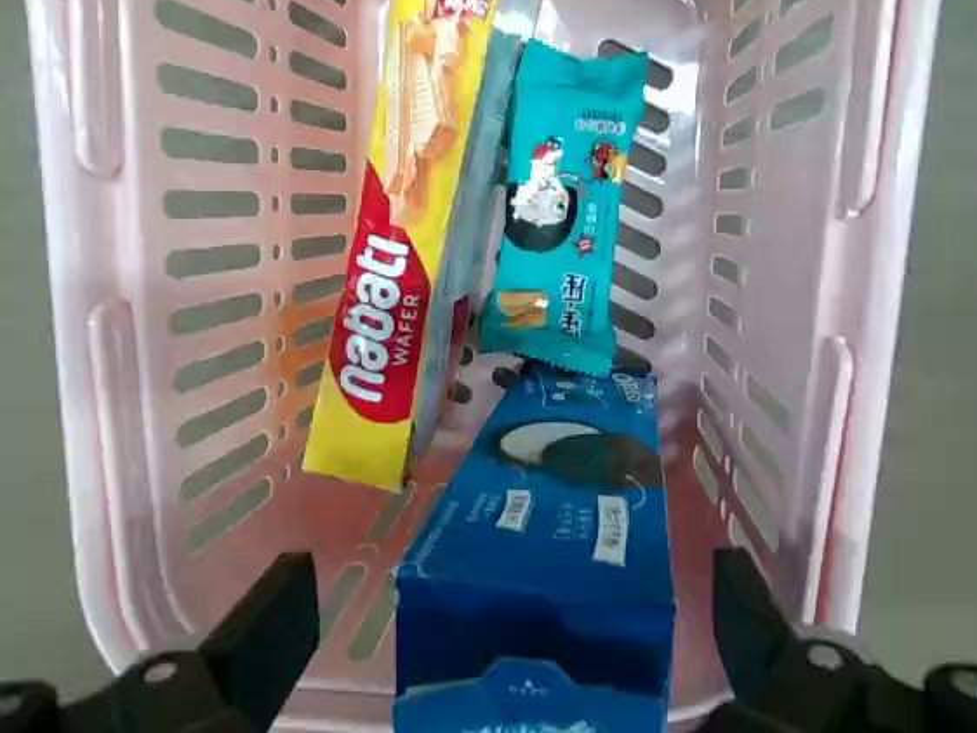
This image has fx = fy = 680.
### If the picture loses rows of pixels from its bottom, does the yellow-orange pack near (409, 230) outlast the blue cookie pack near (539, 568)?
Yes.

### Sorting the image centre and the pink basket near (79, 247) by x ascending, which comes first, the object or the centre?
The object.

